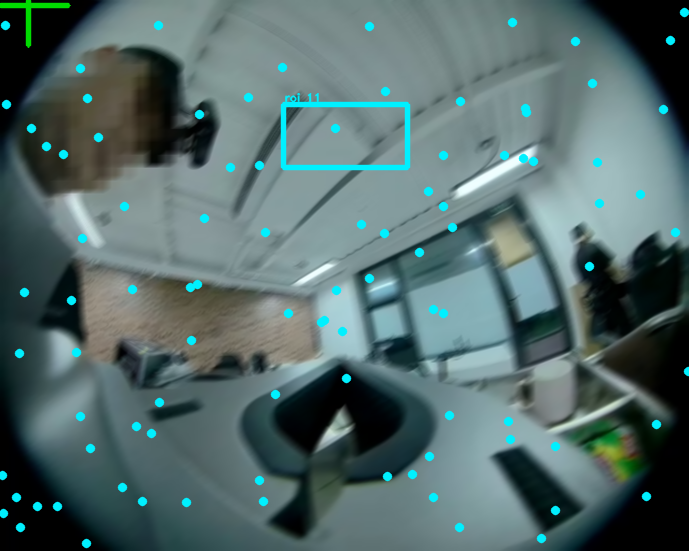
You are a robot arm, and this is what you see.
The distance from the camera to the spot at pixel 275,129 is 0.95 m.
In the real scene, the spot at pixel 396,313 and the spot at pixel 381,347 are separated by 0.81 m, point to point.
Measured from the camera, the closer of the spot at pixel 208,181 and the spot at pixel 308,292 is the spot at pixel 208,181.
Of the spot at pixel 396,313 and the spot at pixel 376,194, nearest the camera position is the spot at pixel 376,194.
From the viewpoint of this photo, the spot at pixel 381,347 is 3.26 m away.
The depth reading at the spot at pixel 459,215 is 2.45 m.
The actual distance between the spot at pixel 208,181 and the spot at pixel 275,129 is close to 1.13 m.
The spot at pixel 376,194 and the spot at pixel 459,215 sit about 1.63 m from each other.
